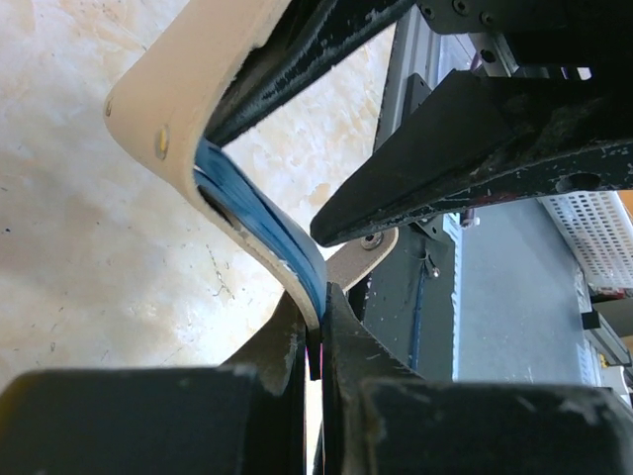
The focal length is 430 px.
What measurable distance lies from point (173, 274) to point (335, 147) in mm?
181

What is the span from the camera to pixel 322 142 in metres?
0.33

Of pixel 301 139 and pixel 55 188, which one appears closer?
pixel 55 188

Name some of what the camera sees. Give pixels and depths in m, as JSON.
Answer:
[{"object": "small flat tan card holder", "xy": [186, 99], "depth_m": 0.081}]

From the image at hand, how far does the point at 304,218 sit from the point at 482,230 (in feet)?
0.96

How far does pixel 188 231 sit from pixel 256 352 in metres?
0.15

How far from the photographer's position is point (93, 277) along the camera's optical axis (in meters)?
0.18

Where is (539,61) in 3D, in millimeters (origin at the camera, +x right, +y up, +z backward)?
(69, 54, -130)

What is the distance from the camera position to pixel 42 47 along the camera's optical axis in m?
0.19

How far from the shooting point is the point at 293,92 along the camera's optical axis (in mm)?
102

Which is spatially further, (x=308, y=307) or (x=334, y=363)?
(x=308, y=307)

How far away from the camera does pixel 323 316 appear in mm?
111

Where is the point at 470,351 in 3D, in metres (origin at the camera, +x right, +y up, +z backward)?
(0.141, -0.105, -0.392)

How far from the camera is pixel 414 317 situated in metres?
0.34

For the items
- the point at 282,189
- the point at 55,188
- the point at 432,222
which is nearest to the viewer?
the point at 55,188

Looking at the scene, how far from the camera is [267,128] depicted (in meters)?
0.29

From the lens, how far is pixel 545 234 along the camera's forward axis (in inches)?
27.00

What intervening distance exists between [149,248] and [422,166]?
0.14m
